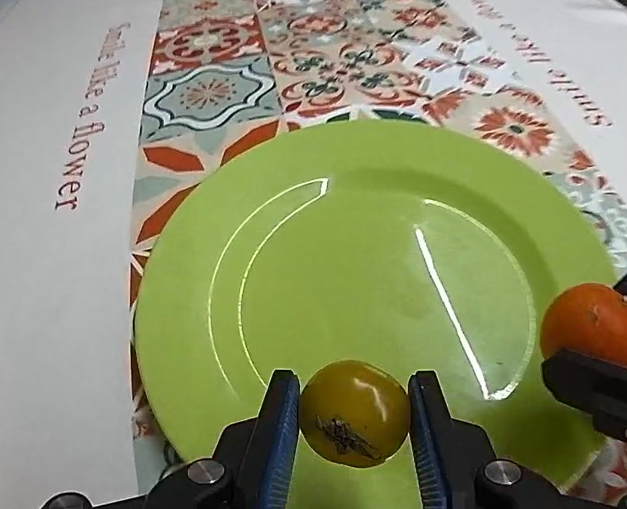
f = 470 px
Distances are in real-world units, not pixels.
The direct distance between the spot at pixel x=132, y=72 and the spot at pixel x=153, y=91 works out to 0.048 meters.
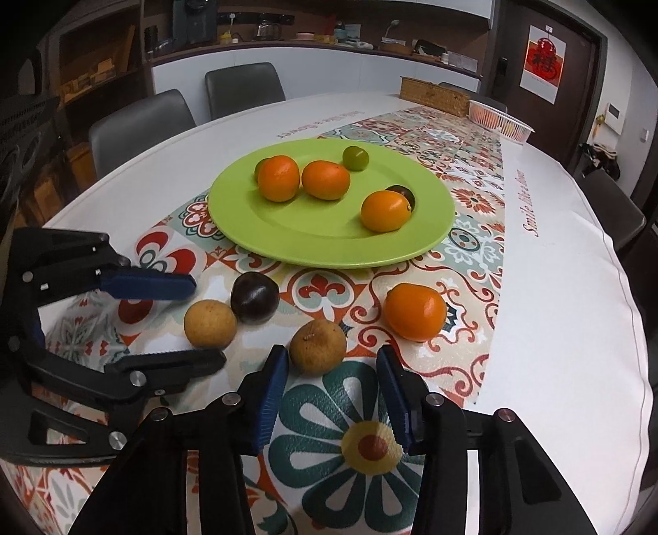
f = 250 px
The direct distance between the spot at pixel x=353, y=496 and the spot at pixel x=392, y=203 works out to 0.177 meters.
